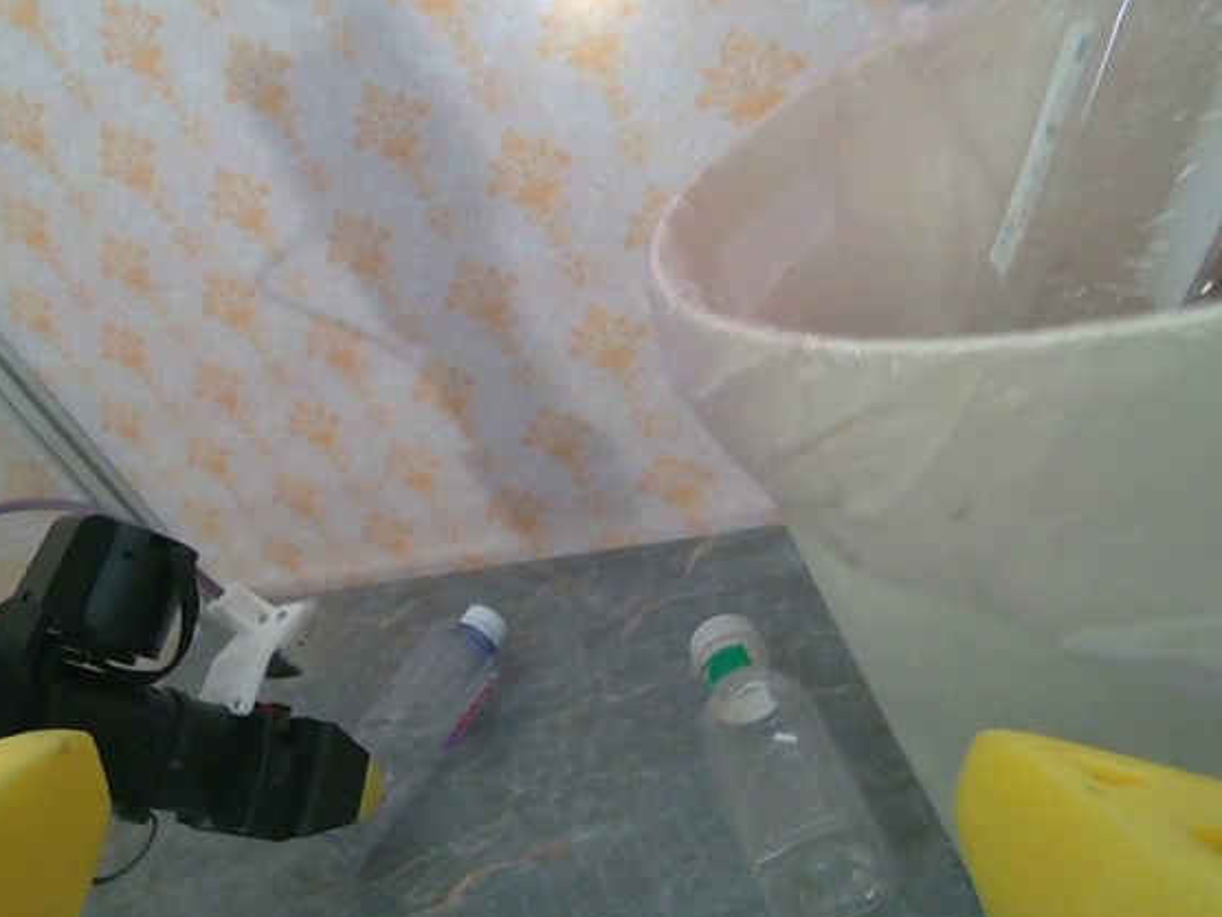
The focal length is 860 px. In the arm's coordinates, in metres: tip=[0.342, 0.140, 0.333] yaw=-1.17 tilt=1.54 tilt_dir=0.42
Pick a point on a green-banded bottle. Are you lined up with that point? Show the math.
Green-banded bottle: at (783, 799)
Where the gripper would land if it went straight down: below the image
Error right in the image ~ -0.009 m
Error up in the image ~ 0.197 m
Image right, in the arm's axes = (cos(yaw), sin(yaw)) = (cos(-1.17), sin(-1.17)) = (0.390, -0.921)
Image up, in the arm's axes = (-sin(yaw), cos(yaw)) = (0.921, 0.390)
Move = error right * image right + error up * image up = -0.009 * (0.390, -0.921) + 0.197 * (0.921, 0.390) = (0.178, 0.085) m
Target = tip + move = (0.342, 0.140) + (0.178, 0.085) = (0.520, 0.225) m
Distance to move = sqrt(0.178**2 + 0.085**2) = 0.197 m
Lined up (within 0.02 m)? 0.197 >= 0.02, so no
